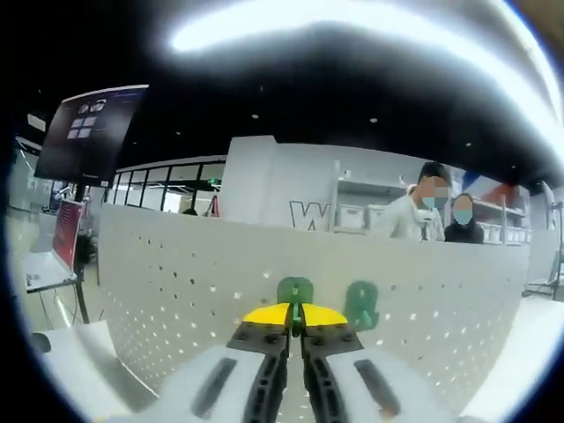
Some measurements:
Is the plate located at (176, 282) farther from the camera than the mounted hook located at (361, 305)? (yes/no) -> Yes.
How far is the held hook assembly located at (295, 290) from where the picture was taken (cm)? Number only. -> 12.0
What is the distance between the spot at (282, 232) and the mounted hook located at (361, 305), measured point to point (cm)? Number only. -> 8.7
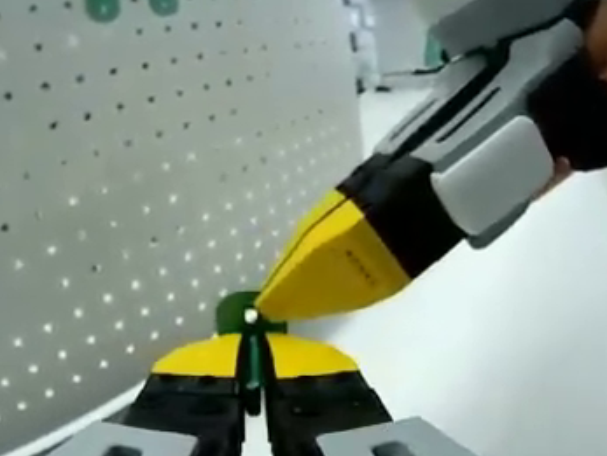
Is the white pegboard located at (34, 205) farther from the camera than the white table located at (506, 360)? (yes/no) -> No.
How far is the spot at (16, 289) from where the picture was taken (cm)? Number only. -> 18.6
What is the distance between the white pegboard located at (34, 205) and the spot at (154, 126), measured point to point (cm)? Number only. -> 10.5
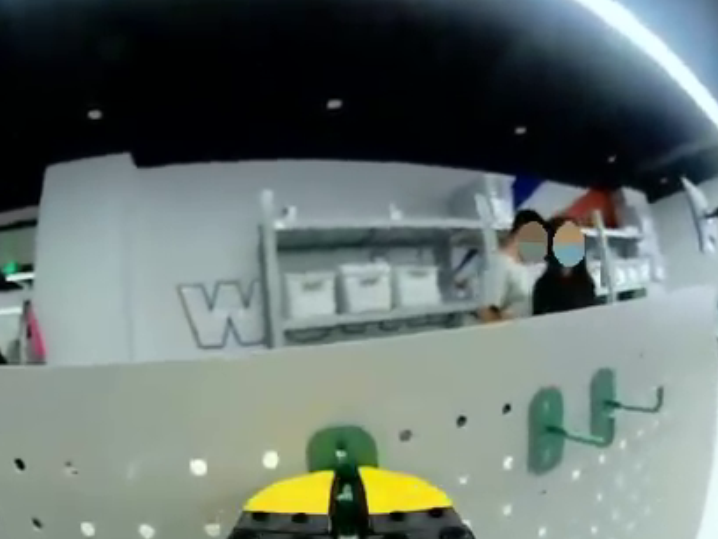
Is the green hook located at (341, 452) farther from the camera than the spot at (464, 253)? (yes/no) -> No.
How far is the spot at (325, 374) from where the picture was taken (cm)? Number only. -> 12.9
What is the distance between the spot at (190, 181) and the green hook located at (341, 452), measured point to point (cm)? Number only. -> 296.9
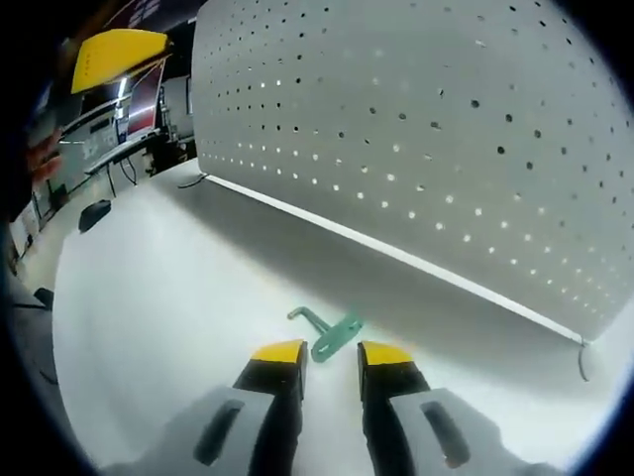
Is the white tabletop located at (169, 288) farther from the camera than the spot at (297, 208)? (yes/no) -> No.
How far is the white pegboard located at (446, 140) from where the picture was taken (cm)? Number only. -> 12.0
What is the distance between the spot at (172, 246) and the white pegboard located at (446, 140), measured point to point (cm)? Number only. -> 28.1
